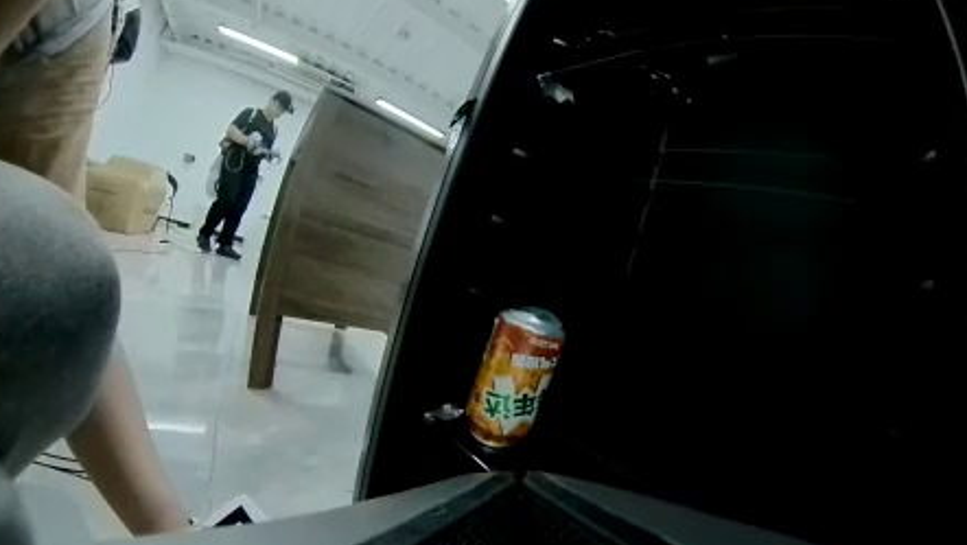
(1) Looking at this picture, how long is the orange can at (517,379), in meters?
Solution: 0.126 m.
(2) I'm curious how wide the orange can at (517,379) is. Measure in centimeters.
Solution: 5.8 cm.
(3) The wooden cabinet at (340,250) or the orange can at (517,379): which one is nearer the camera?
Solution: The orange can.
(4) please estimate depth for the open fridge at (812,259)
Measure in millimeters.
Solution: 295 mm.
